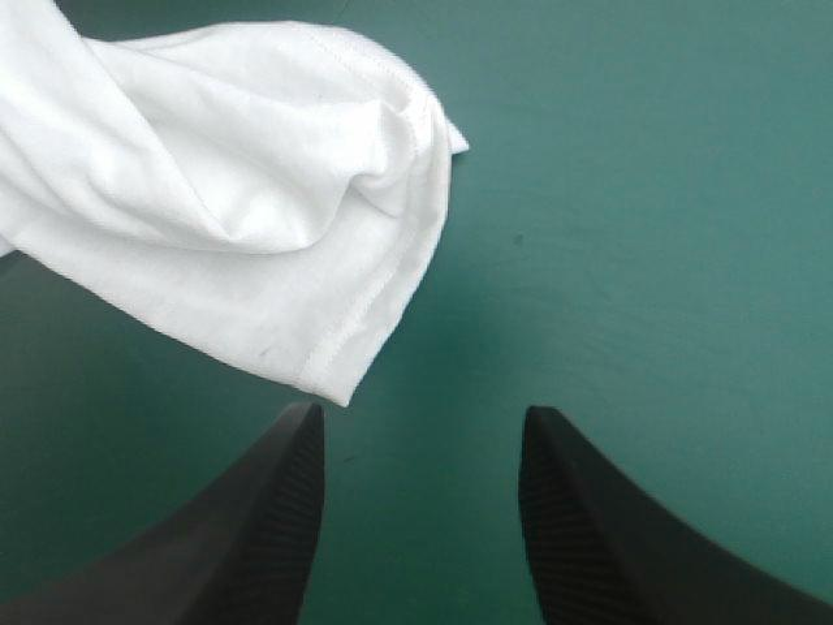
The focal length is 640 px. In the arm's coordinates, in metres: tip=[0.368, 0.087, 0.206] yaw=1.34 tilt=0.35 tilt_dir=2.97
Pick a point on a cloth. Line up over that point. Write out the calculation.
Cloth: at (238, 181)
Where the gripper would land: (424, 362)
Gap right in the image ≈ -0.068 m
Gap up in the image ≈ 0.066 m
Image right, in the arm's axes = (cos(yaw), sin(yaw)) = (cos(1.34), sin(1.34)) = (0.229, 0.973)
Image up, in the arm's axes = (-sin(yaw), cos(yaw)) = (-0.973, 0.229)
Move = gap right · image right + gap up · image up = -0.068 · (0.229, 0.973) + 0.066 · (-0.973, 0.229) = (-0.080, -0.051) m
Goal = tip + move = (0.368, 0.087) + (-0.080, -0.051) = (0.288, 0.036) m
Length of the move = √((-0.080)² + (-0.051)²) = 0.095 m
Lined up before moving (within 0.02 m)? 0.095 ≥ 0.02, so no
